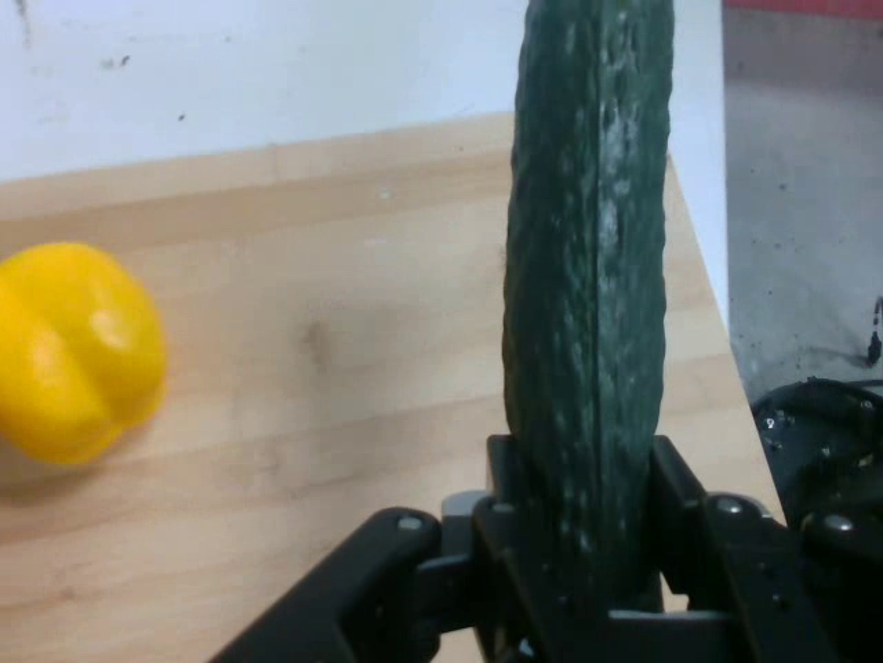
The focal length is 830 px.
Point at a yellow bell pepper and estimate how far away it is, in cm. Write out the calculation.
Position in the image: (72, 354)
Endpoints: (84, 243), (84, 463)
Apparent size = 463 - 243 = 220 px
True size ~ 8.5 cm
Distance from the camera = focal length * true size / apparent size = 830 * 8.5 / 220 = 32.1 cm
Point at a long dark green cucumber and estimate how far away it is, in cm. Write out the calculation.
Position in the image: (591, 278)
Endpoints: (503, 295), (665, 300)
Apparent size = sqrt((665 - 503)**2 + (300 - 295)**2) = 162 px
True size ~ 3.2 cm
Distance from the camera = focal length * true size / apparent size = 830 * 3.2 / 162 = 16.4 cm
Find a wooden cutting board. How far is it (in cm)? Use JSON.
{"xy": [345, 373], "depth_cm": 37.0}
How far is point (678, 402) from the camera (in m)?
0.38
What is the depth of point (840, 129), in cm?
118.5
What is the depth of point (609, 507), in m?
0.15
